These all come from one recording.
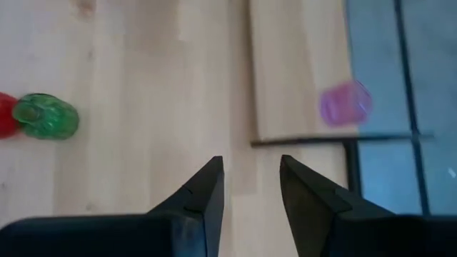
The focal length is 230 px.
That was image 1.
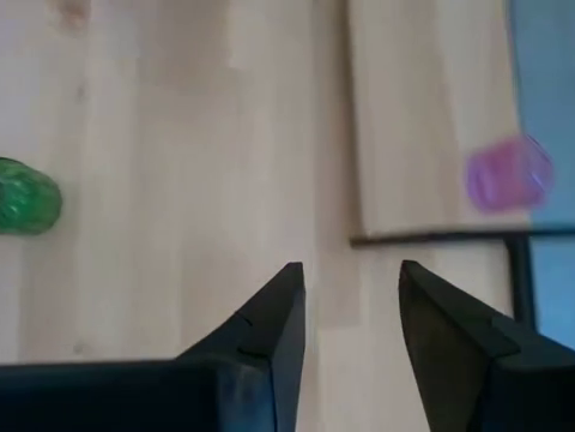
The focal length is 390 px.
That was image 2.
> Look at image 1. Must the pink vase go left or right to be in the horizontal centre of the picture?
Left.
